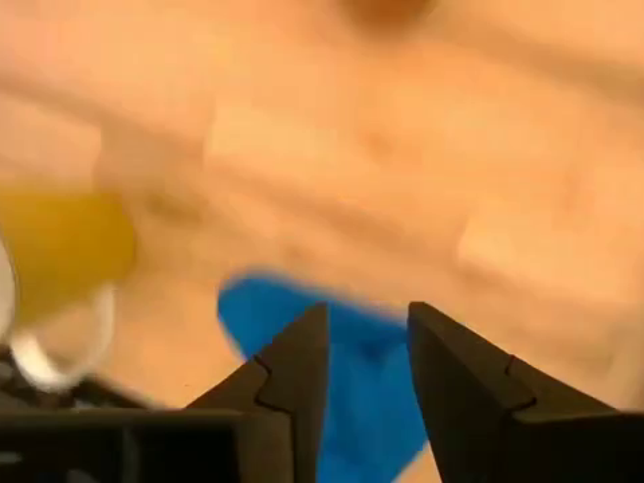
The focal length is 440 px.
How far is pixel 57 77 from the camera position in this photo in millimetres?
330

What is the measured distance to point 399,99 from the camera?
0.292m

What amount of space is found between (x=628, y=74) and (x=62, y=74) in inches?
15.54

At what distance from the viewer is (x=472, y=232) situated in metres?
0.297

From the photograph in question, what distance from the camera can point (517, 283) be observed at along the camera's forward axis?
297 millimetres

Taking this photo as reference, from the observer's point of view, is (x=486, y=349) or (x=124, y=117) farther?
(x=124, y=117)

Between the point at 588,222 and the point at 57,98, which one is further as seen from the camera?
the point at 57,98

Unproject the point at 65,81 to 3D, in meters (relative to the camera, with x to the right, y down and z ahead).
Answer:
(-0.193, -0.121, 0.330)

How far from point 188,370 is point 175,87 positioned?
0.216m

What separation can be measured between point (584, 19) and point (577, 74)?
0.033m

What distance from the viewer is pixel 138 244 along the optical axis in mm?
338

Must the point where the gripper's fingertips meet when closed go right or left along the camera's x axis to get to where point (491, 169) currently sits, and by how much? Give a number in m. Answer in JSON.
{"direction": "right", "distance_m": 0.101}

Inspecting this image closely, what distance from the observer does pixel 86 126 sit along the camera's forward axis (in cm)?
33.2

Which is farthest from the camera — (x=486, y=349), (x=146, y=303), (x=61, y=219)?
(x=146, y=303)

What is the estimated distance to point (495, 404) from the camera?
6.1 cm

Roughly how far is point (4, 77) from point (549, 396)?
418mm

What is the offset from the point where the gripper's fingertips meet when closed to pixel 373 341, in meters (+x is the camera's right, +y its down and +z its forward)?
(0.023, 0.052, 0.199)

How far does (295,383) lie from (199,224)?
27.9 centimetres

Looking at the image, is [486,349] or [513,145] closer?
[486,349]

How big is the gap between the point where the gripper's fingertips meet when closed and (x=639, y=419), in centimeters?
7.3

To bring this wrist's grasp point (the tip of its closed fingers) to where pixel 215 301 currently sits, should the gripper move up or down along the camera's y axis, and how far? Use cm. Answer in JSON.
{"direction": "down", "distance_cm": 2.6}

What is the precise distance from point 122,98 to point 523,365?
337 millimetres

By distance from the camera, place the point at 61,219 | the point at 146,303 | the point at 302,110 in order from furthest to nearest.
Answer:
the point at 146,303, the point at 302,110, the point at 61,219

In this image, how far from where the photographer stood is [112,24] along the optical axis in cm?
31.8

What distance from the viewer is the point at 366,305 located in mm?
316

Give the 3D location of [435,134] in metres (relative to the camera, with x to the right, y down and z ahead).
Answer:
(0.077, -0.072, 0.292)

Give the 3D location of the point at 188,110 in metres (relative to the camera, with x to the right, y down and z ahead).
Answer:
(-0.097, -0.095, 0.317)
